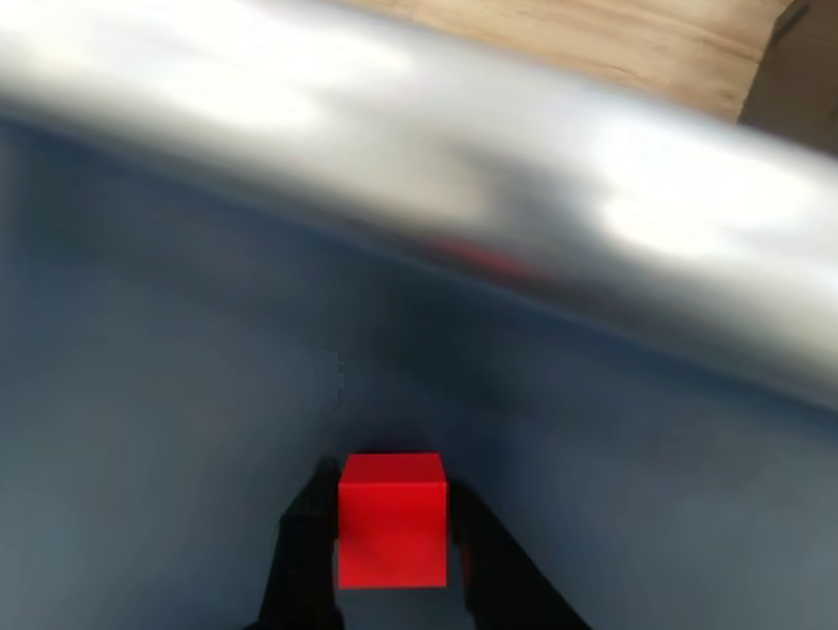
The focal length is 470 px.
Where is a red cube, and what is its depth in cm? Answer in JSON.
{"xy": [392, 516], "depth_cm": 12.8}
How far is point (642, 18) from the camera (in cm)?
76.4
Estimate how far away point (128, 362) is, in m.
0.154
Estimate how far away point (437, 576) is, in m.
0.133
